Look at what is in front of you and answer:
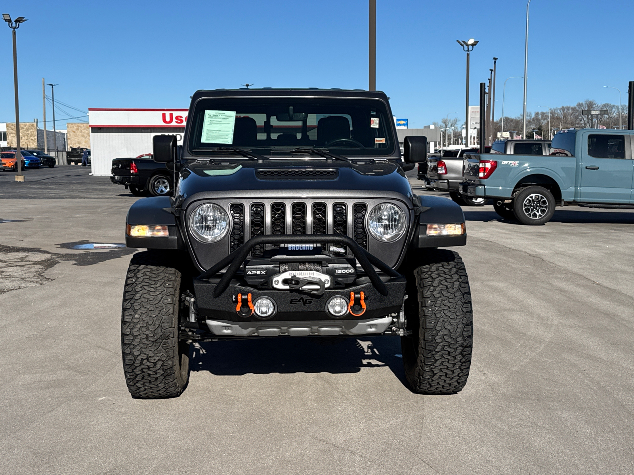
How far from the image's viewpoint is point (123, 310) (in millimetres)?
4031

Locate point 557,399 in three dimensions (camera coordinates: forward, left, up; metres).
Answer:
(4.25, -1.51, -1.02)

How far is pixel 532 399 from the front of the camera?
168 inches

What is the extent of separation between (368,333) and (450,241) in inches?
31.0

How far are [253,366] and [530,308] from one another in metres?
3.24

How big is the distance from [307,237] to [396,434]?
121 cm

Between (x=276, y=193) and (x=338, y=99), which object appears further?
(x=338, y=99)

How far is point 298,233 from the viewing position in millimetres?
3918

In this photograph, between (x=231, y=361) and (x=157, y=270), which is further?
(x=231, y=361)

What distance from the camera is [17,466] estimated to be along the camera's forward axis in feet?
10.9

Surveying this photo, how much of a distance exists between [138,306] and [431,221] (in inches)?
72.1

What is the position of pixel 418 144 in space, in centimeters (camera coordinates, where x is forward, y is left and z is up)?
(536, -80, 74)

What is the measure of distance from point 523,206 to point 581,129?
7.14 ft

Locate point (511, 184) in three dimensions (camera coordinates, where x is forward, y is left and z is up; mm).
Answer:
(14500, -4166, 1142)

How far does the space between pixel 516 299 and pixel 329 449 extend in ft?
14.1

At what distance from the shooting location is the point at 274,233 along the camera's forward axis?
3900 mm

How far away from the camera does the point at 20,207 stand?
19.1m

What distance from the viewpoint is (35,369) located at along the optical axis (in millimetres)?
4836

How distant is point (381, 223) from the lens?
3.95m

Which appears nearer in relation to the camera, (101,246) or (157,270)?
(157,270)

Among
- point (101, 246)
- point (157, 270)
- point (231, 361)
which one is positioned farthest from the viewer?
point (101, 246)

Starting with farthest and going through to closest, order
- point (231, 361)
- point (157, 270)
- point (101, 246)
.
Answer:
point (101, 246) > point (231, 361) > point (157, 270)

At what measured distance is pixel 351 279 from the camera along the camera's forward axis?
3.71 m
